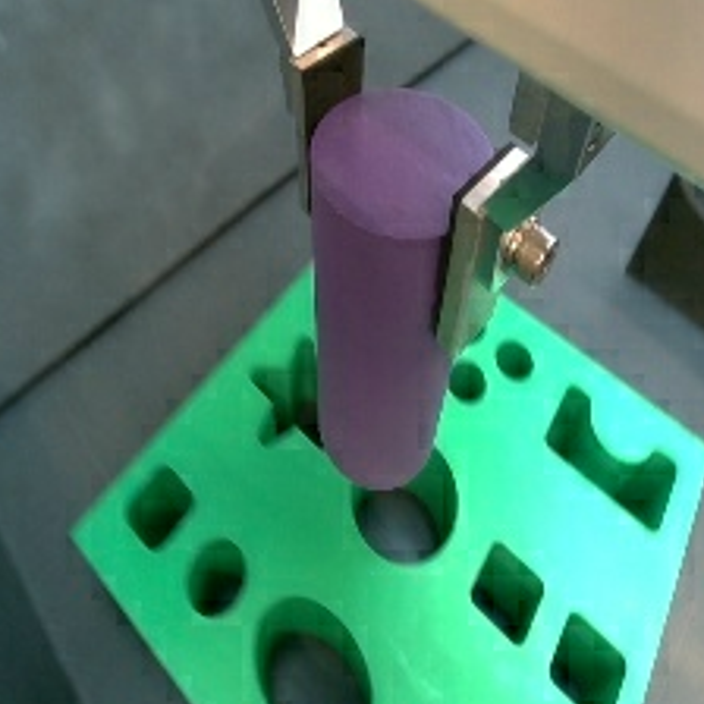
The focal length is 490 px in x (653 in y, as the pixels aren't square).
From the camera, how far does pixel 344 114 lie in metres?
0.13

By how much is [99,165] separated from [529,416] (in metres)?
0.30

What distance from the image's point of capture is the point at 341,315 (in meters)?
0.14

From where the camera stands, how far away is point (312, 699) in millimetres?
241

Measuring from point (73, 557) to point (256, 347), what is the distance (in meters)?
0.13

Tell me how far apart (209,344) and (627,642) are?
272 millimetres

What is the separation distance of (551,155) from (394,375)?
6.4cm

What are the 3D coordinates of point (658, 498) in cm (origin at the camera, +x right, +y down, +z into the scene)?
(16.2, 5.8, 25.6)

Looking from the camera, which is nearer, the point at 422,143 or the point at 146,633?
the point at 422,143

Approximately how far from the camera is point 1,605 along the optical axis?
0.769 ft

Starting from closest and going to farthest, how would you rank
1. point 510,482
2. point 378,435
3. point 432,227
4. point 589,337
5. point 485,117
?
point 432,227 → point 378,435 → point 510,482 → point 589,337 → point 485,117

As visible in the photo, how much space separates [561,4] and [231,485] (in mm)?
214

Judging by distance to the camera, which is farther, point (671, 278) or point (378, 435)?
point (671, 278)

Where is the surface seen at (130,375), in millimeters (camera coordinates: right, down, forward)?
(-147, 12, 327)

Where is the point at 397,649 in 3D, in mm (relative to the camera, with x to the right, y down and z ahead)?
(19, 94, 207)

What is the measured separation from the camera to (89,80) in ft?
1.08

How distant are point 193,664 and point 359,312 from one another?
0.471 ft

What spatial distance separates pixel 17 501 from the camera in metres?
0.28

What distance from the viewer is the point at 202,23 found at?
368mm

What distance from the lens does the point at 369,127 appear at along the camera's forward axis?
13.1 centimetres

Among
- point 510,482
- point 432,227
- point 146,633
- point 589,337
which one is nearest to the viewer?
point 432,227

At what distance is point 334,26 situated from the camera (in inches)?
5.22

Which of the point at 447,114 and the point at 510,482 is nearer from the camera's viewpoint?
the point at 447,114
